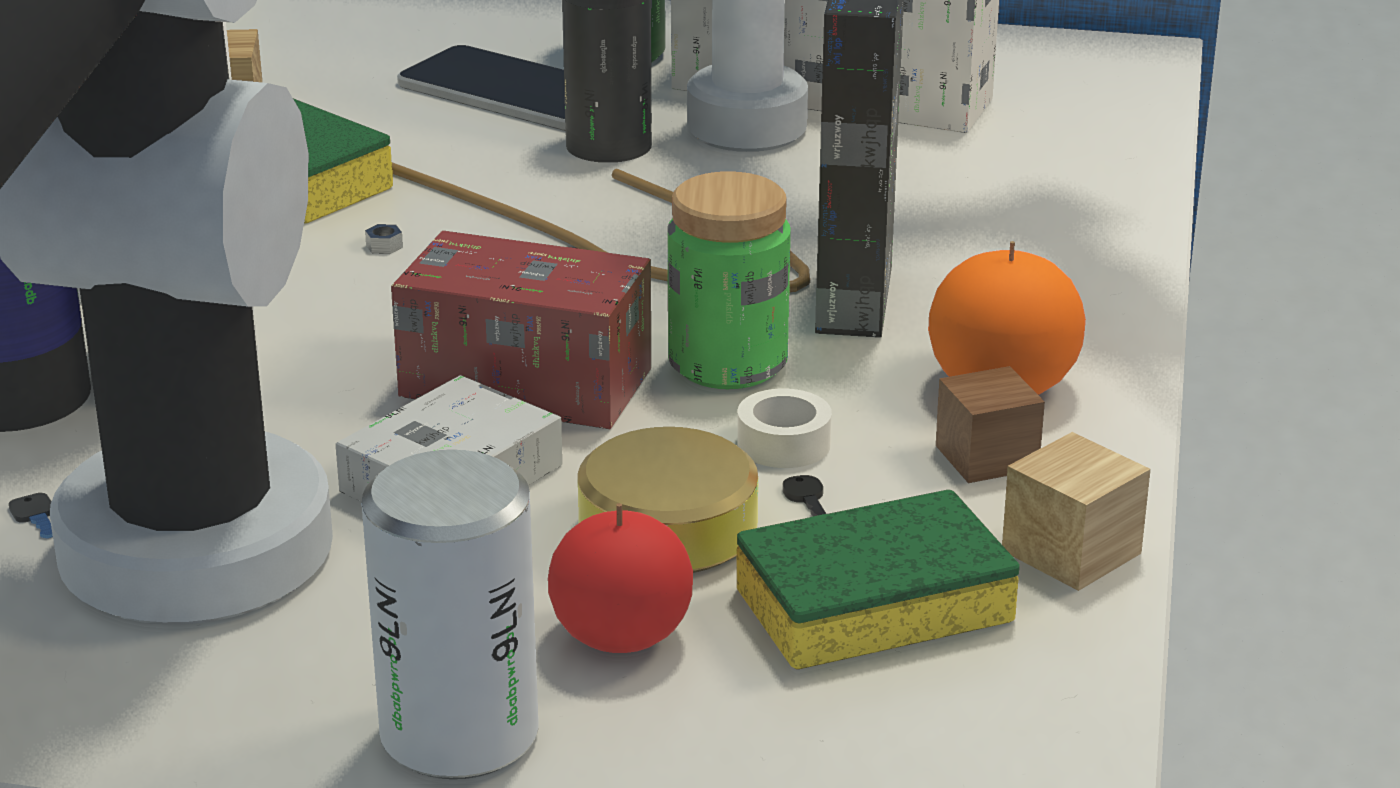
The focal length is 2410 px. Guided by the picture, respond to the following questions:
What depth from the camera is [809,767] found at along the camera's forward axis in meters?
0.99

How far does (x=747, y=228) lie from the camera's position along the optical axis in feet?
4.01

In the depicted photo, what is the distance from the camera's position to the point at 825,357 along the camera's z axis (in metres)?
1.30

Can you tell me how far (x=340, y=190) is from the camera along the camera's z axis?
1457mm

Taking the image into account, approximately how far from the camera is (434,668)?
3.125 ft

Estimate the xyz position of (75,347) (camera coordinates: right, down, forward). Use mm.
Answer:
(-321, -24, 1239)

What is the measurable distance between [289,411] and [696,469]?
0.24m

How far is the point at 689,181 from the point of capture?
1256 mm

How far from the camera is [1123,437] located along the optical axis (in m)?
1.23

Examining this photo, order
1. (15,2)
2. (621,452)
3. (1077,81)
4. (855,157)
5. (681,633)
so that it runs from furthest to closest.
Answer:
(1077,81)
(855,157)
(621,452)
(681,633)
(15,2)

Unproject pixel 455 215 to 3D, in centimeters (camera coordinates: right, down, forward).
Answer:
(-14.8, -10.8, 145.8)

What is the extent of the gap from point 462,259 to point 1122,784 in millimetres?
462

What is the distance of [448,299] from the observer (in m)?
1.22

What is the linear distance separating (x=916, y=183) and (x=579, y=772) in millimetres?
614

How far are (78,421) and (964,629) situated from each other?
1.562 ft

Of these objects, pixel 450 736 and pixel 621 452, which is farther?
pixel 621 452

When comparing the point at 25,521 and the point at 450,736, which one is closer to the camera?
the point at 450,736
